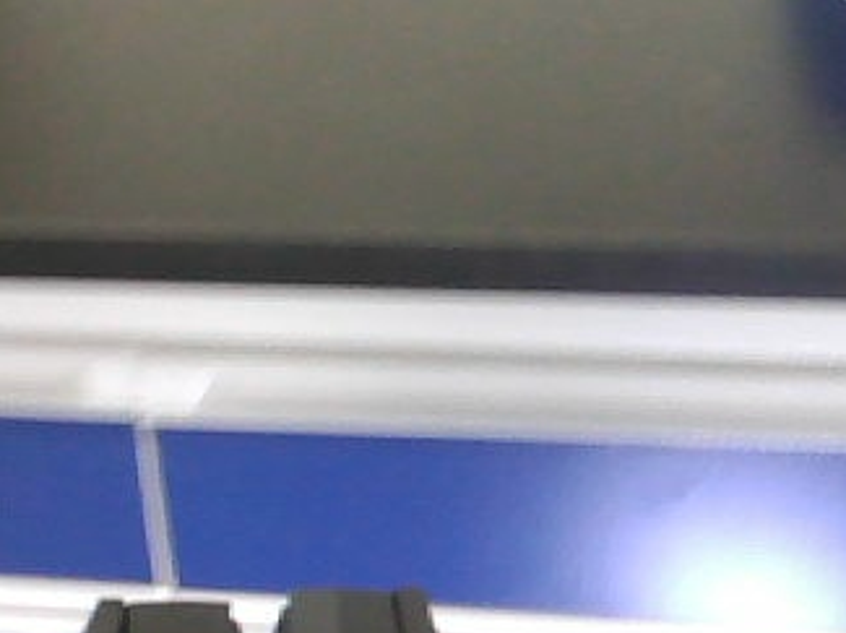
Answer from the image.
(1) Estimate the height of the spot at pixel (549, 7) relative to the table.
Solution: approx. 0.0 centimetres
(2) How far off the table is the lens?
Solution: approx. 22.9 centimetres
